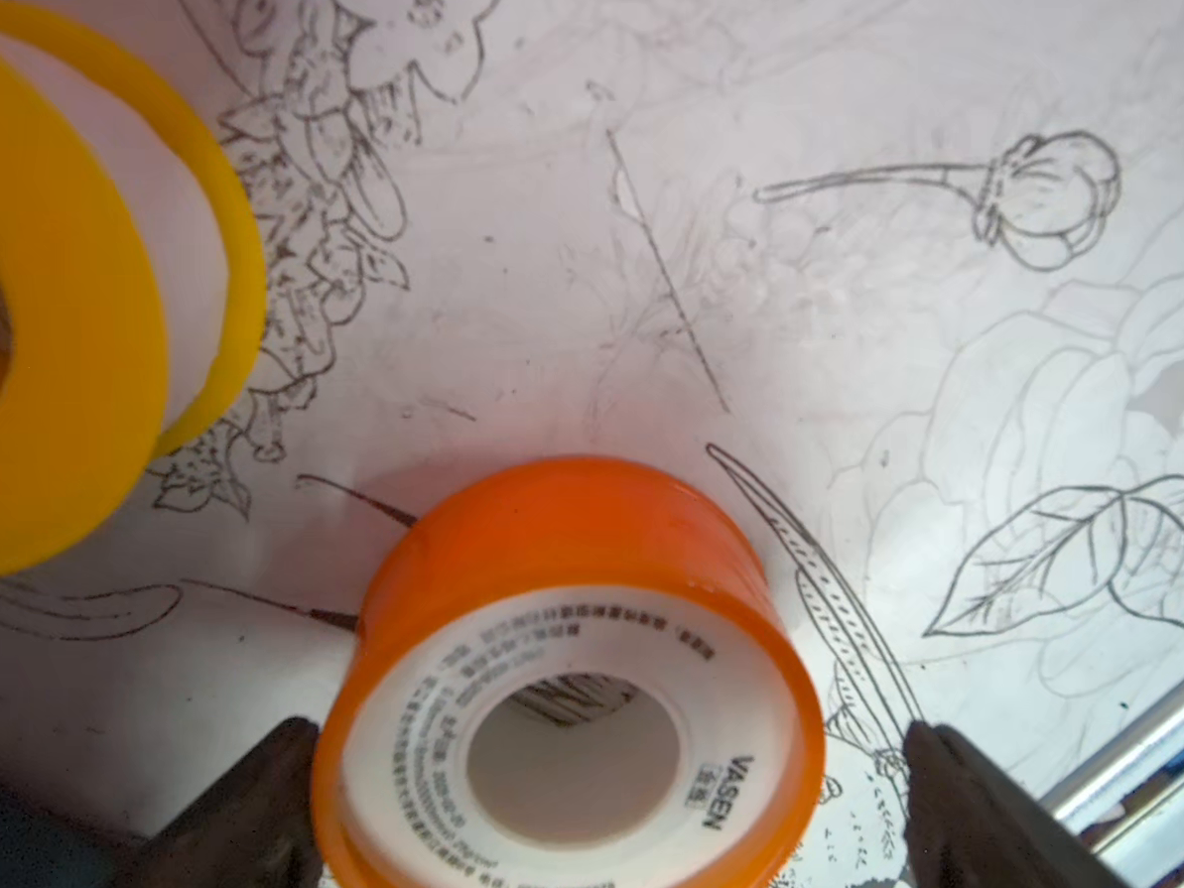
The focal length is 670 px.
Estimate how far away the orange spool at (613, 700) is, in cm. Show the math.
Actual size ≈ 6.4 cm
Opposite edges: (315, 830), (781, 628)
Apparent size = sqrt((781 - 315)^2 + (830 - 628)^2) = 508 px
Depth = focal length * actual size / apparent size = 670 * 6.4 / 508 = 8.4 cm
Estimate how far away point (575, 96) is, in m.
0.088
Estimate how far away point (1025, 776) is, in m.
0.139
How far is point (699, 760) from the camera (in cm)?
9.4
